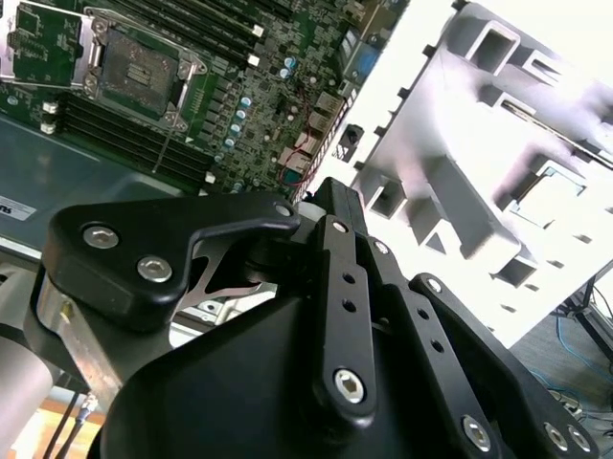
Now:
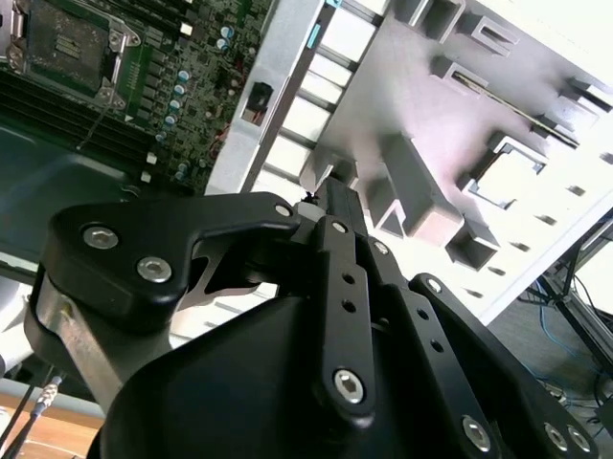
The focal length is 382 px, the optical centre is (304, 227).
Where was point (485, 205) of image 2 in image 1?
[524, 224]
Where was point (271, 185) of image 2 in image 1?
hidden
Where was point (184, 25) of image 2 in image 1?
[252, 56]
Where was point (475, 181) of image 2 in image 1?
[516, 201]
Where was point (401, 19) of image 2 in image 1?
[454, 51]
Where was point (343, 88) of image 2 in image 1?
[393, 113]
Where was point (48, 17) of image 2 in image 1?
[123, 48]
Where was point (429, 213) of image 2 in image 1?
[488, 239]
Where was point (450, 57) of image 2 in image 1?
[499, 86]
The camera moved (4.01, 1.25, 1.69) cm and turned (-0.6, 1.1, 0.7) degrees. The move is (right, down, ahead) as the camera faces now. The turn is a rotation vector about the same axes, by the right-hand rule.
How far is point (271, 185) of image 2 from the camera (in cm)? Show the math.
Same point in image 1: hidden, so can't triangulate
Depth by eye ≈ 38.9 cm
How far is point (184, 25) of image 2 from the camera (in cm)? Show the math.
Same point in image 1: (252, 56)
Lens distortion: small
With the camera's turn undone = (252, 56) rotated by (0.6, -1.1, -0.7) degrees = (242, 51)
Parallax in x = 242 - 184 = 58 px
Pixels from centre = 242 - 304 = -62 px
Depth = (focal length × move right - pixels from centre × move ahead) / parallax = (382 × 4.01 - (-62) × 1.69) / 58 = (1531.82 - (-104.78)) / 58 = 1636.6 / 58 = 28.2 cm
